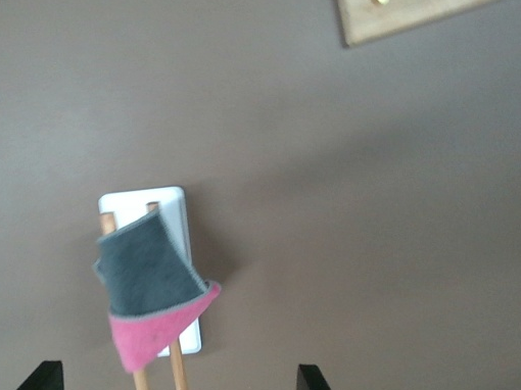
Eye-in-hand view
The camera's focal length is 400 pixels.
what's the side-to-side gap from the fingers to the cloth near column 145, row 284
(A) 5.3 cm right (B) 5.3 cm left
B
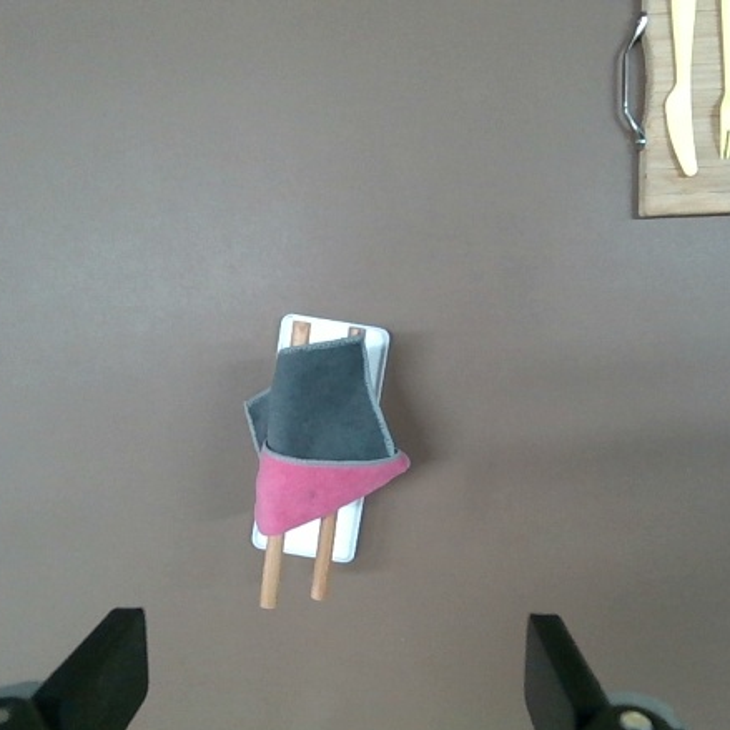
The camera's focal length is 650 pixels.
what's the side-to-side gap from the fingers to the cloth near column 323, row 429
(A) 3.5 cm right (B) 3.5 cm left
B
